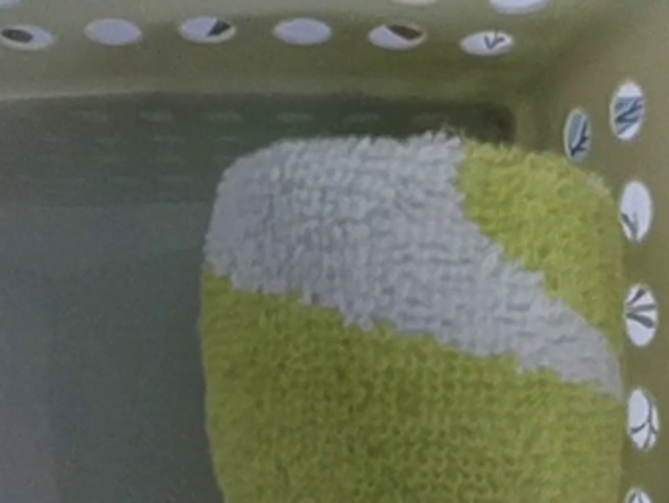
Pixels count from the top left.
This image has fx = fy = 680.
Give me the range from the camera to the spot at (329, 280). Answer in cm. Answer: 7.0
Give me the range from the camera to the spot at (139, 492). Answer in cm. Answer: 11.1
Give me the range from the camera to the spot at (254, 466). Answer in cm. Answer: 7.3
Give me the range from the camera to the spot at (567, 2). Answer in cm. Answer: 8.7
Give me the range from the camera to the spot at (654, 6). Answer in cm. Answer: 7.9
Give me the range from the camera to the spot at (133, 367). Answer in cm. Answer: 11.3
